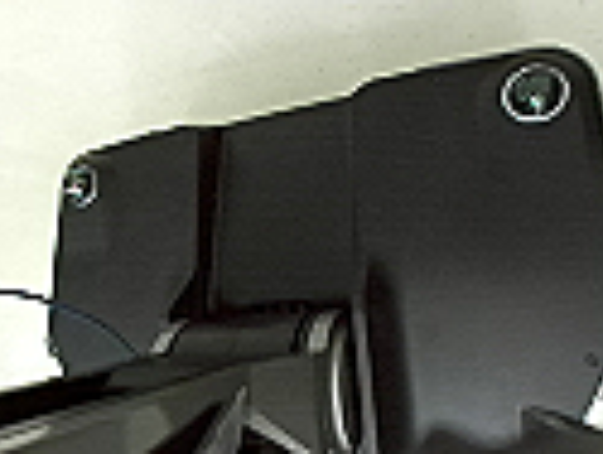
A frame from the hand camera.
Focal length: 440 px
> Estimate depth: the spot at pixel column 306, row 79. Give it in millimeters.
I'd estimate 780 millimeters.
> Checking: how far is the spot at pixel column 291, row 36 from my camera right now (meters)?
0.798 meters or so.
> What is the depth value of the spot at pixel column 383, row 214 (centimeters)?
Approximately 41.3 centimeters.
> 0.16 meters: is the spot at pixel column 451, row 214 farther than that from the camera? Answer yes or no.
Yes
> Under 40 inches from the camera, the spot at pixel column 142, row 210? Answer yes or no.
Yes
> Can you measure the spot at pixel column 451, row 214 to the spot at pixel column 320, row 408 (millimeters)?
Around 203 millimeters, point to point.
